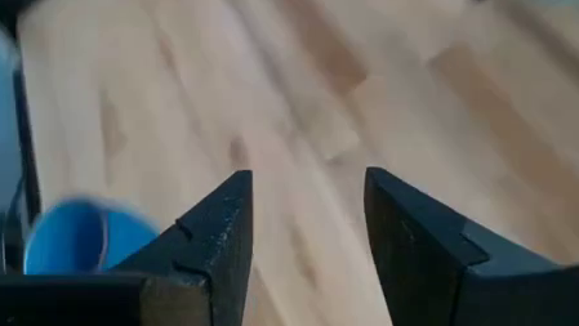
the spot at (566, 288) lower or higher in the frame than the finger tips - Lower
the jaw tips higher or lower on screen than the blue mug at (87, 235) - Higher
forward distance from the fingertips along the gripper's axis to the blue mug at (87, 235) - 0.221 m
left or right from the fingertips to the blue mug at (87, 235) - Left
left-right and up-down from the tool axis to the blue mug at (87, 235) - Left by 0.179 m, down by 0.180 m
